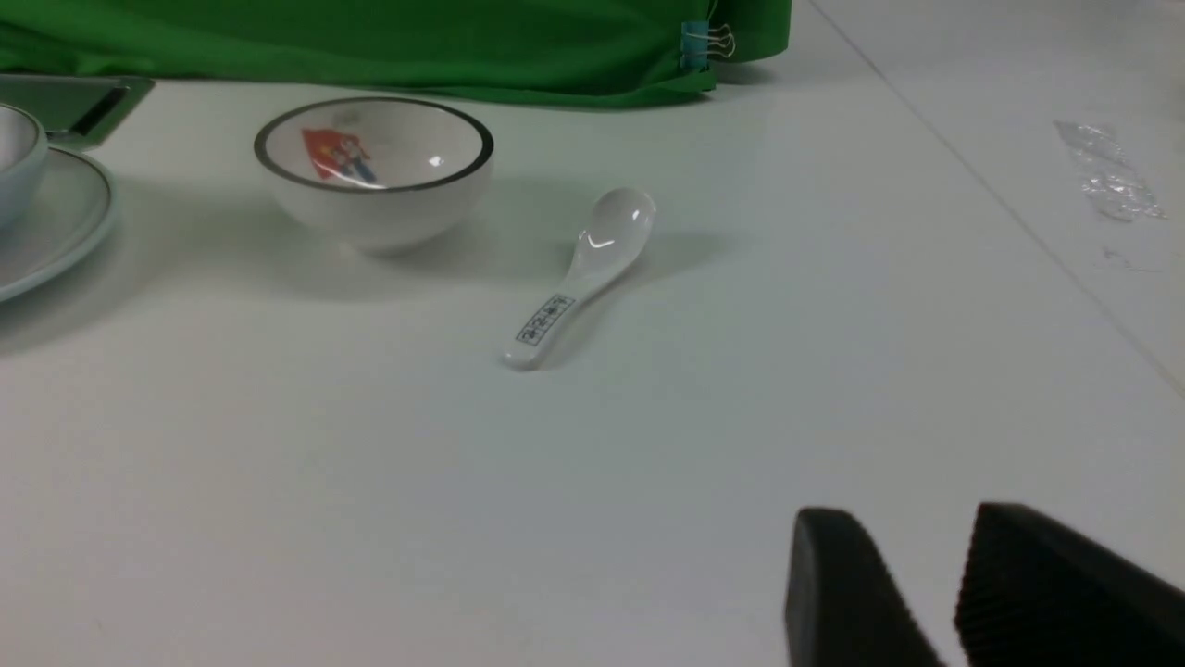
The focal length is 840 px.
As far as I can tell, the bowl at (376, 163) is 45.1 centimetres from the camera.
The real width of the bowl at (376, 163) is roughly 9.9 centimetres.
In this image, the depth of the plain white spoon is roughly 43.4 centimetres.
